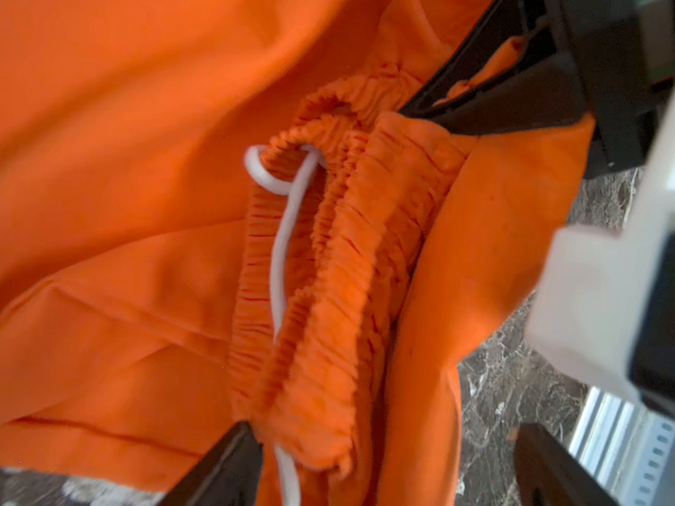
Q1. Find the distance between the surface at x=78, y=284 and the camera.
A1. 6.0 in.

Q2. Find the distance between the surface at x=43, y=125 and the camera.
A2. 5.8 in.

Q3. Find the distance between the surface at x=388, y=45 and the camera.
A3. 6.4 in.

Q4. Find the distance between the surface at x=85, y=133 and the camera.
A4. 5.8 in.

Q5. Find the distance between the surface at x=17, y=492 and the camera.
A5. 6.4 in.

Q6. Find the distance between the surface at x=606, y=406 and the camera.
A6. 10.2 in.

